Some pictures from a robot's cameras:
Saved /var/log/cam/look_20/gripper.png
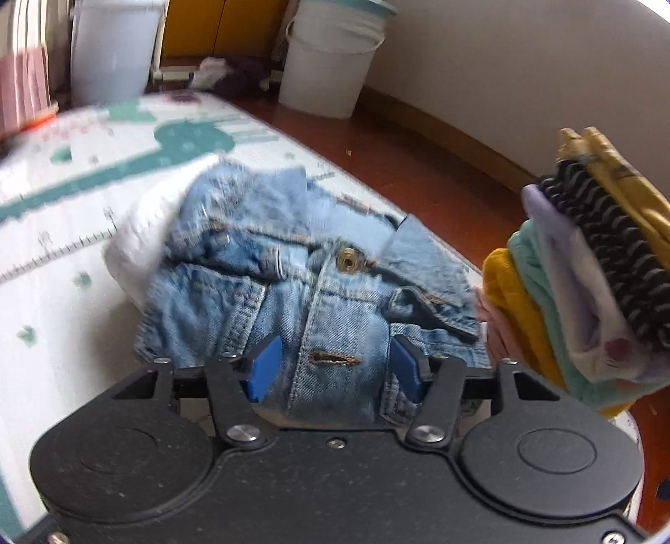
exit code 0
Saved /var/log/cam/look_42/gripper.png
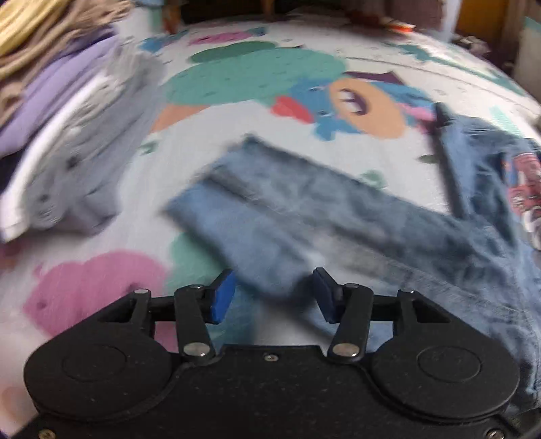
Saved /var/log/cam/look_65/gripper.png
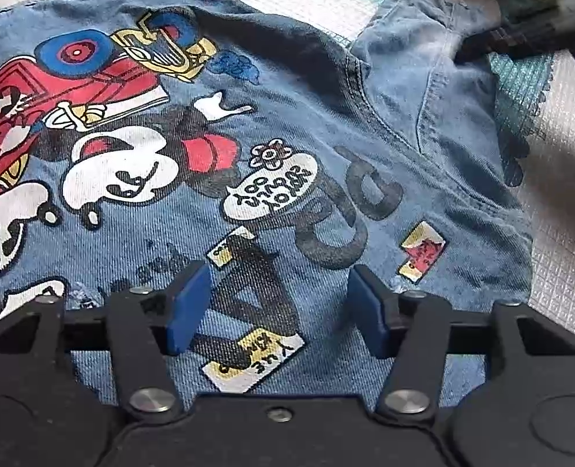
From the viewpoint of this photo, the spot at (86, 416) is 2.3 inches away.
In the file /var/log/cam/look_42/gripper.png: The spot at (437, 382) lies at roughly 1.6 inches from the camera.
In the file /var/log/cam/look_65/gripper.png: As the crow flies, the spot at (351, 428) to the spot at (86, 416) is 1.6 inches.
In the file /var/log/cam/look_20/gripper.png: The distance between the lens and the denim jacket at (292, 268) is 7.0 inches.
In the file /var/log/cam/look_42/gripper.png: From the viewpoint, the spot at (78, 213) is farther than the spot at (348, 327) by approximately 4.1 inches.
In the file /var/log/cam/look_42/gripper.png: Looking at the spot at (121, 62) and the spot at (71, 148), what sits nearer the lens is the spot at (71, 148).
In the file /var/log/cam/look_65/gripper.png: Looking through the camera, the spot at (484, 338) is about 3.6 inches away.
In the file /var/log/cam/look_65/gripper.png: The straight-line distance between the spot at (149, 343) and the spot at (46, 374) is 0.9 inches.
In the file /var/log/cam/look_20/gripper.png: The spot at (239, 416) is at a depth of 2.6 inches.
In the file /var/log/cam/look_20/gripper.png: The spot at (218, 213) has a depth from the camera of 7.5 inches.
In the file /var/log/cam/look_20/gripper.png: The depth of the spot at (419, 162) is 32.3 inches.
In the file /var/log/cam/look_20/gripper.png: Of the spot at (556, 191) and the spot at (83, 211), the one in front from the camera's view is the spot at (556, 191).
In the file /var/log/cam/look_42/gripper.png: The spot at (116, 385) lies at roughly 1.6 inches from the camera.
